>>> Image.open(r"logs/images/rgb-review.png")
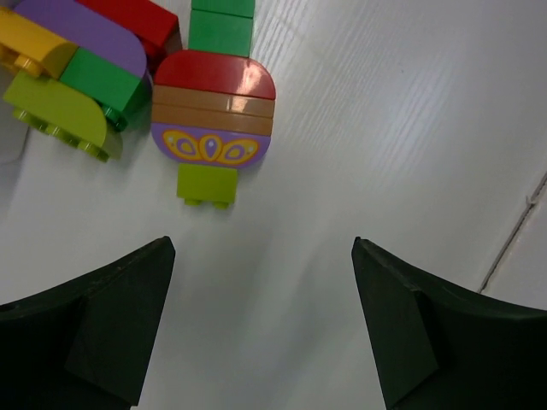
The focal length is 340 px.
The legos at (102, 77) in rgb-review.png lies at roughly 15.8 centimetres from the camera.
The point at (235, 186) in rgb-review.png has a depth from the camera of 18.6 centimetres.
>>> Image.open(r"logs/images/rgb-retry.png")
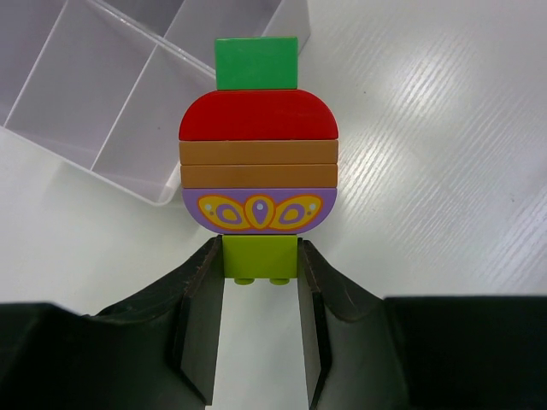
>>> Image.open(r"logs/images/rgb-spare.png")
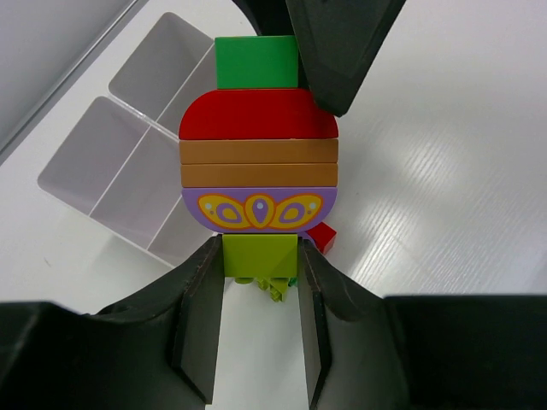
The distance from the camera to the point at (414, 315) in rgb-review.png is 8.5 centimetres.
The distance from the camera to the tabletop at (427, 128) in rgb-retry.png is 25.7 centimetres.
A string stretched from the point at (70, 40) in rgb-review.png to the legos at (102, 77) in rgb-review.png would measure 2.2 centimetres.
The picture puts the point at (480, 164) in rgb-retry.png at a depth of 24.7 centimetres.
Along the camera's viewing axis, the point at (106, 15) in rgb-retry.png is 20.8 centimetres out.
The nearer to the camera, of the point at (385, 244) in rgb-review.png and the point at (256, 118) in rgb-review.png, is the point at (256, 118) in rgb-review.png.
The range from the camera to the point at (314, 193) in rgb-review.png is 21.6 centimetres.
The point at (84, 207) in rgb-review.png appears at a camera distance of 20.8 centimetres.
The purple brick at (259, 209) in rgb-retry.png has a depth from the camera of 13.6 centimetres.
